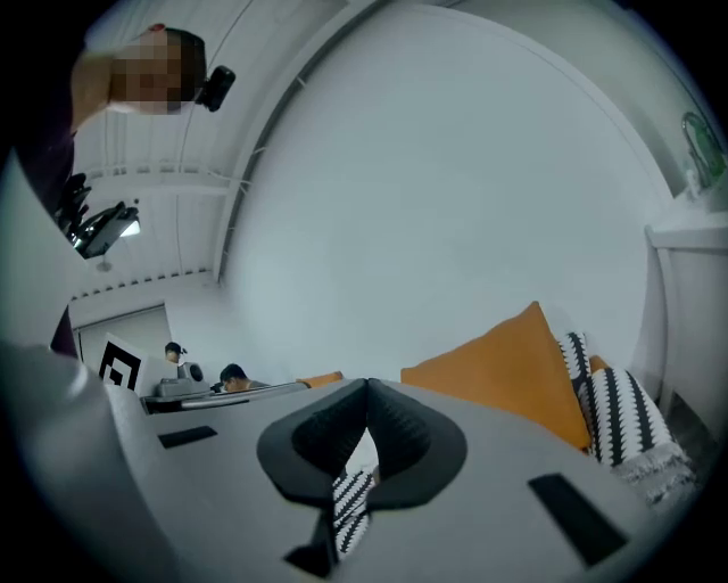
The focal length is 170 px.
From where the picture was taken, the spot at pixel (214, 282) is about 255.3 centimeters away.
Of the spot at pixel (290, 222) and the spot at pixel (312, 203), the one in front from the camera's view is the spot at pixel (312, 203).
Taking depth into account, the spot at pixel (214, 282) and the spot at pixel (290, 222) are 274.1 centimeters apart.
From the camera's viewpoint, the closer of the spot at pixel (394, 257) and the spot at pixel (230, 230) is the spot at pixel (394, 257).
